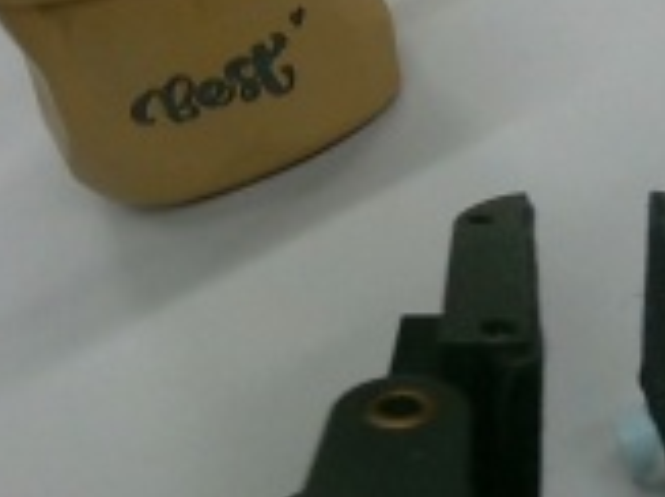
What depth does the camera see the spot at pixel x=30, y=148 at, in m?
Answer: 0.242 metres
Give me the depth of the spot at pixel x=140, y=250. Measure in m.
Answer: 0.207 metres
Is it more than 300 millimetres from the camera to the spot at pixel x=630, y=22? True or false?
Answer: False
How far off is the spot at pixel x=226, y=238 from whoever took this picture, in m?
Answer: 0.201 metres
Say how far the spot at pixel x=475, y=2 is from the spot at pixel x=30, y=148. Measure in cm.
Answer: 11.9 centimetres
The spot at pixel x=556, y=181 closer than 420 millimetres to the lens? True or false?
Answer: True
